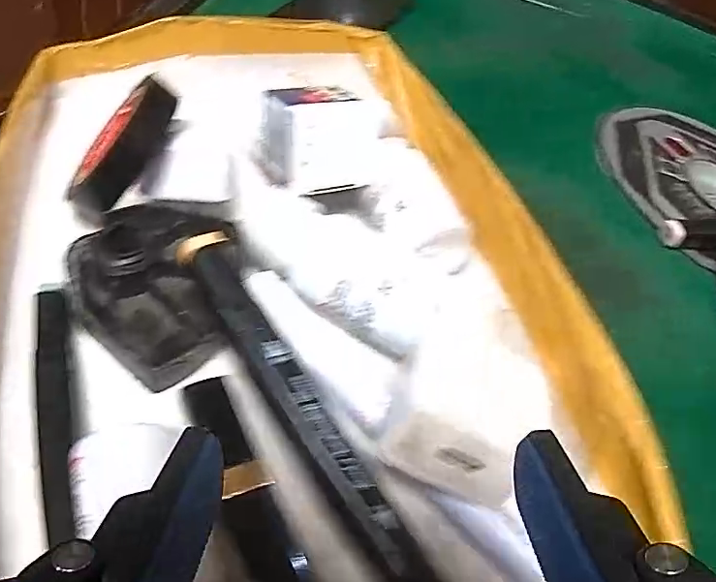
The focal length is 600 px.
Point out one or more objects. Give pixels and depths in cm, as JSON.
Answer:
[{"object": "small box", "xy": [304, 128], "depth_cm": 21.2}, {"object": "round emblem", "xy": [707, 186], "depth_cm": 34.0}, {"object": "long black stick", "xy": [310, 406], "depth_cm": 15.9}, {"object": "black round case", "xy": [148, 313], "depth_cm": 17.7}, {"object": "black tube", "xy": [250, 506], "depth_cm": 15.0}, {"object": "white block", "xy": [445, 454], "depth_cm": 16.2}]

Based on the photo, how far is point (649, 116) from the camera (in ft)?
1.278

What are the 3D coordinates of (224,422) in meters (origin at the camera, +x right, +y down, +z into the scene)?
(-0.038, 0.038, 0.164)

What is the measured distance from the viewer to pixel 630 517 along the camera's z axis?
8.4cm

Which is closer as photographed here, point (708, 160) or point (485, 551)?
point (485, 551)

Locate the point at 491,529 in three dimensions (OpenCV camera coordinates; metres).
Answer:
(0.039, 0.069, 0.160)

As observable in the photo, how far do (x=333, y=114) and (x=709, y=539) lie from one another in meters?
0.214

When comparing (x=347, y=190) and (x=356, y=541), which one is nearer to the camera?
(x=356, y=541)

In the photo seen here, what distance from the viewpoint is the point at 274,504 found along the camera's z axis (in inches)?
5.97

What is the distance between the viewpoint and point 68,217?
0.722 ft

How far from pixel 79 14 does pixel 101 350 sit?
1.449 metres

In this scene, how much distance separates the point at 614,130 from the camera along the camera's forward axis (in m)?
0.362

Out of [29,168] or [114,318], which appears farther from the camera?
[29,168]

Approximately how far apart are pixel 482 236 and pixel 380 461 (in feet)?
0.332

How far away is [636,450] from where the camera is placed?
0.493 ft

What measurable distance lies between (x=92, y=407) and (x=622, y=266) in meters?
0.239

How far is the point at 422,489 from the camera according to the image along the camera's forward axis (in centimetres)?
16.6

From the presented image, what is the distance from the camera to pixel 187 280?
18.5cm
